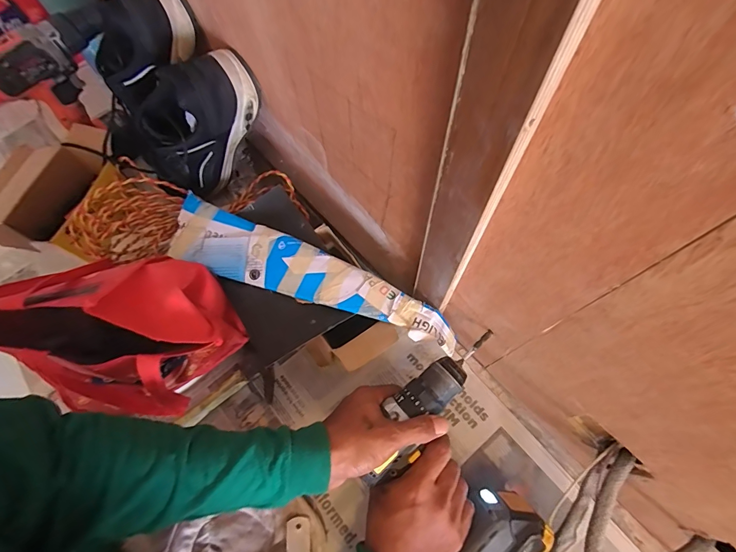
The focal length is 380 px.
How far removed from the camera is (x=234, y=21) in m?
0.42

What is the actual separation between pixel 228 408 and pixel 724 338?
1.727 feet

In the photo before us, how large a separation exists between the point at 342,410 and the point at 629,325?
273 mm

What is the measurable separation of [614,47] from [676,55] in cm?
2.1

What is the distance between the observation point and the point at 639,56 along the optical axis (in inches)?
5.63

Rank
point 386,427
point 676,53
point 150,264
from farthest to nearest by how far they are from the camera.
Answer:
point 150,264 → point 386,427 → point 676,53

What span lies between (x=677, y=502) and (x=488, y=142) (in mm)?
387

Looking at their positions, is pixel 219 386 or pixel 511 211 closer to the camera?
pixel 511 211

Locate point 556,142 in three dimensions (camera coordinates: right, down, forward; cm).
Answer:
(9.8, -7.0, 19.7)

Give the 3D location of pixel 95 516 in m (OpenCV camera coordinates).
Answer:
(-0.208, 0.184, 0.289)

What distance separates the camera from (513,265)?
306 millimetres

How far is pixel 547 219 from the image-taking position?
9.45 inches

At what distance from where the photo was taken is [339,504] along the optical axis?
48.6 centimetres

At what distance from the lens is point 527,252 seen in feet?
0.92

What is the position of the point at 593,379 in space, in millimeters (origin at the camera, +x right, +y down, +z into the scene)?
(196, 90, 329)

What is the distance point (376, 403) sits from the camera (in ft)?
1.33

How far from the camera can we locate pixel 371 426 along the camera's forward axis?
14.82 inches

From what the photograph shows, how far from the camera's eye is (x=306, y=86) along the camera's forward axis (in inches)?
15.24

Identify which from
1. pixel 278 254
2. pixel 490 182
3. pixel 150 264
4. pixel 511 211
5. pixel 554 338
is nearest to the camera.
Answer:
pixel 490 182

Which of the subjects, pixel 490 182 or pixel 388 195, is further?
pixel 388 195

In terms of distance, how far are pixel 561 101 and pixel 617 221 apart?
0.234 ft

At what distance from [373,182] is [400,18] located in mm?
194

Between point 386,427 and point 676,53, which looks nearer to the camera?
point 676,53
